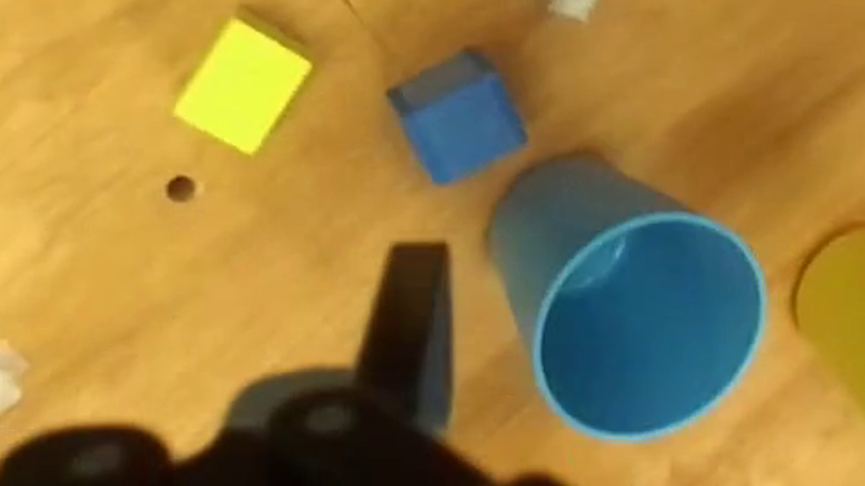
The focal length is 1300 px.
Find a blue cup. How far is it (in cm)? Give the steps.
Location: (636, 284)
Edge pixels: (488, 239), (739, 376)
Apparent size = sqrt((739 - 488)^2 + (376 - 239)^2) = 286 px
True size: about 9.4 cm
Distance from the camera = focal length * true size / apparent size = 1300 * 9.4 / 286 = 42.7 cm
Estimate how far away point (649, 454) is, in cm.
52.1
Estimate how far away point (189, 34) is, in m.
0.407
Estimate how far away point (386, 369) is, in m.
0.125
